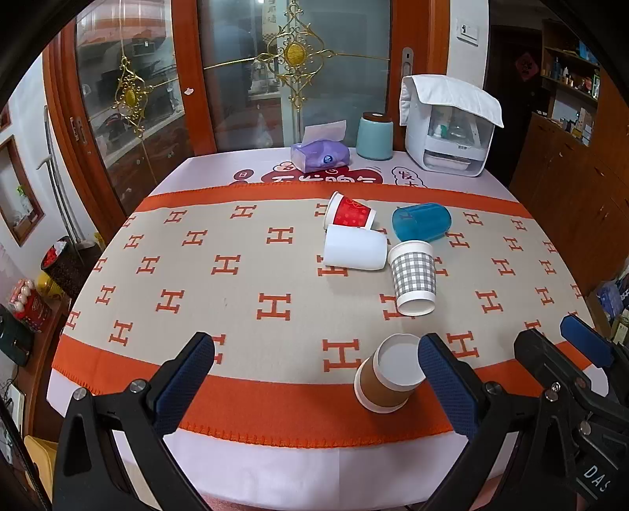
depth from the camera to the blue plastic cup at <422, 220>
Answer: Approximately 37.6 centimeters.
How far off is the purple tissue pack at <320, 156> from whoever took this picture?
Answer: That's 58.3 centimeters.
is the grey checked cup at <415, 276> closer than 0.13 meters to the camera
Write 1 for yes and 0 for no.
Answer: 0
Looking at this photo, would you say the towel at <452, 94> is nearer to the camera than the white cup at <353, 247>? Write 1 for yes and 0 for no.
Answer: 0
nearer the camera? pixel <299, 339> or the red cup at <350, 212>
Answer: The nearer one is pixel <299, 339>.
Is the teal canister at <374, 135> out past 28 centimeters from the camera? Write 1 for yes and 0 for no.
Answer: 1
